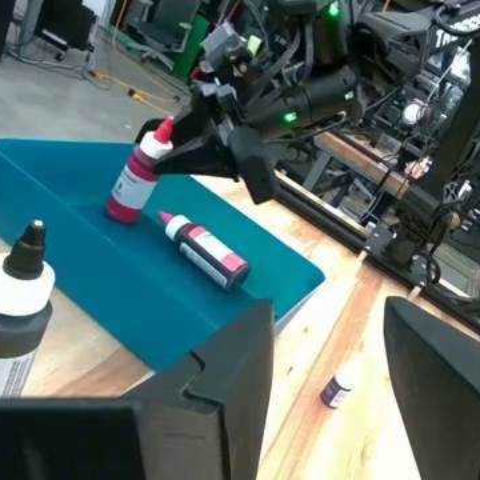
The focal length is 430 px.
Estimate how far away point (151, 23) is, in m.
4.441
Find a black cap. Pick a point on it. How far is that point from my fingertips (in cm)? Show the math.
Where the fingertips would meet: pixel (333, 320), depth ≈ 11.0 cm
Black cap: pixel (26, 259), depth ≈ 17.6 cm
Ahead = object depth - fingertip depth = 17.6 - 11.0 = 6.6 cm
Right of the fingertips ≈ -12.0 cm
Down from the fingertips ≈ -1.3 cm
Distance = √(ahead² + right² + down²) = √(6.6² + (-12.0)² + (-1.3)²) = 13.8 cm
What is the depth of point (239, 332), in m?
0.084
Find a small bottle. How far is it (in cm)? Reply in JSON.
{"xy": [7, 308], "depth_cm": 17.8}
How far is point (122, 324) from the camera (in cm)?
30.3
